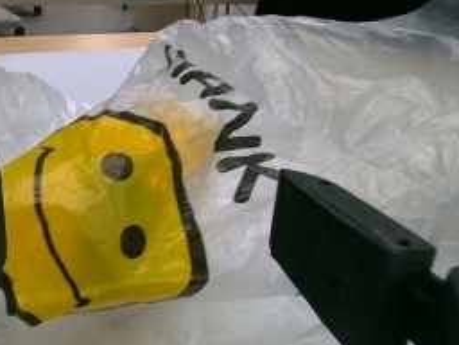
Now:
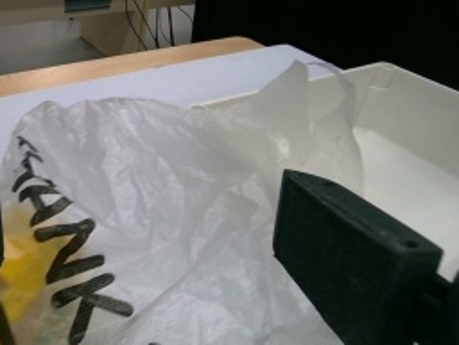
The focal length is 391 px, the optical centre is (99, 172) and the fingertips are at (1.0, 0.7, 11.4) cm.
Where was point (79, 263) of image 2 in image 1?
[240, 139]
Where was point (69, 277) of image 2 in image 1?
[231, 150]
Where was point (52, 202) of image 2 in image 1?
[217, 85]
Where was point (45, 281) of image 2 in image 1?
[214, 147]
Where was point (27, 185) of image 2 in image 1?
[190, 71]
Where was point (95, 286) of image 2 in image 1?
[258, 159]
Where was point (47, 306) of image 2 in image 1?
[213, 170]
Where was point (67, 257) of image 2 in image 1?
[231, 131]
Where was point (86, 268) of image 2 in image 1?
[246, 146]
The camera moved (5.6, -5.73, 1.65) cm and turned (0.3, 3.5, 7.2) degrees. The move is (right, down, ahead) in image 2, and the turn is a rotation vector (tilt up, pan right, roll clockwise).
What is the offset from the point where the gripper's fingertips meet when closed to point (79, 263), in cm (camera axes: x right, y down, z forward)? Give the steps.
Match in image 1: (240, 139)
Lens distortion: small
Corrected for the turn = (240, 139) rotated by (-0.3, -3.5, -7.2) degrees = (209, 126)
Shift in y = 126 − 263 = -137 px
Pixels from centre = 126 − 172 = -46 px
Depth = (focal length × move down − pixels from centre × move ahead) ÷ shift = (391 × (-5.73) − (-46) × 1.65) ÷ (-137) = (-2240.43 − (-75.9)) ÷ (-137) = -2164.53 ÷ (-137) = 15.8 cm
Right of the camera = (x − centre x) × depth ÷ focal length = (79 − 99) × 15.8 ÷ 391 = -0.8 cm
Down from the camera = (y − centre y) × depth ÷ focal length = (263 − 172) × 15.8 ÷ 391 = 3.7 cm
Offset = (right, down, depth) − fingertips = (-0.8, 3.7, 15.8) − (1.0, 0.7, 11.4) = (-1.8, 3.0, 4.4) cm
Between the fingers? no
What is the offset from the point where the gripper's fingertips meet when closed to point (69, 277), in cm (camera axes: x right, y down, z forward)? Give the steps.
Match in image 1: (231, 150)
Lens distortion: small
Corrected for the turn = (231, 150) rotated by (-0.3, -3.5, -7.2) degrees = (201, 138)
Shift in y = 138 − 277 = -139 px
Pixels from centre = 138 − 172 = -34 px
Depth = (focal length × move down − pixels from centre × move ahead) ÷ shift = (391 × (-5.73) − (-34) × 1.65) ÷ (-139) = (-2240.43 − (-56.1)) ÷ (-139) = -2184.33 ÷ (-139) = 15.7 cm
Right of the camera = (x − centre x) × depth ÷ focal length = (69 − 99) × 15.7 ÷ 391 = -1.2 cm
Down from the camera = (y − centre y) × depth ÷ focal length = (277 − 172) × 15.7 ÷ 391 = 4.2 cm
Offset = (right, down, depth) − fingertips = (-1.2, 4.2, 15.7) − (1.0, 0.7, 11.4) = (-2.2, 3.5, 4.3) cm
Between the fingers? no
